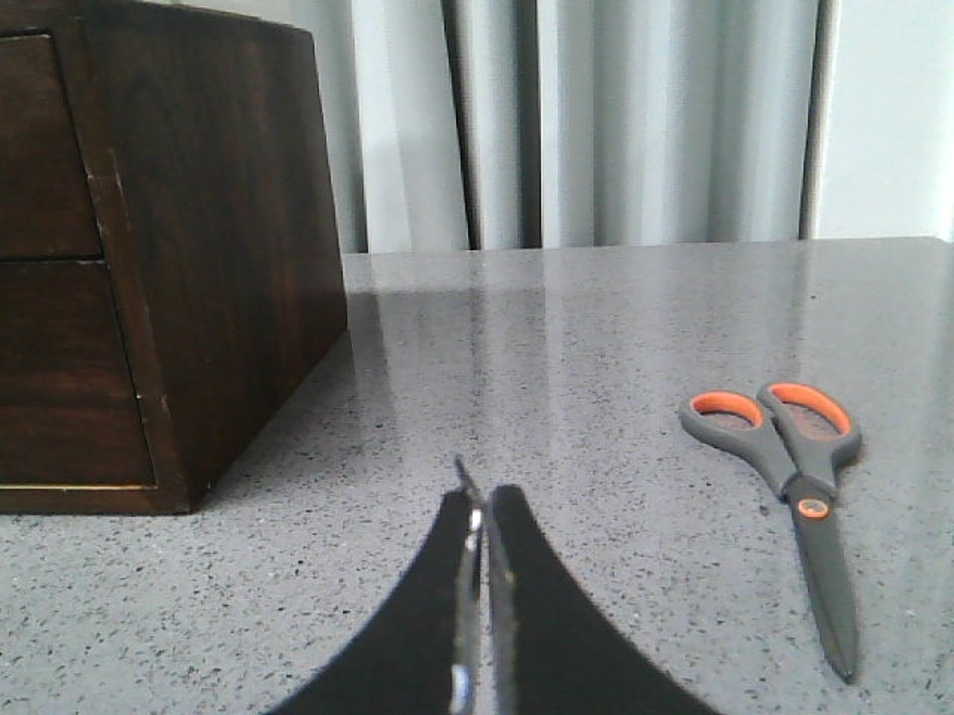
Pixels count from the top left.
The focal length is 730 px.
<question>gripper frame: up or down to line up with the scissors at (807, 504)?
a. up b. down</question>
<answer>b.</answer>
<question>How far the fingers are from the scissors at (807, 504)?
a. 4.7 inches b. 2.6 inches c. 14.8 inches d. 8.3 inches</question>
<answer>d.</answer>
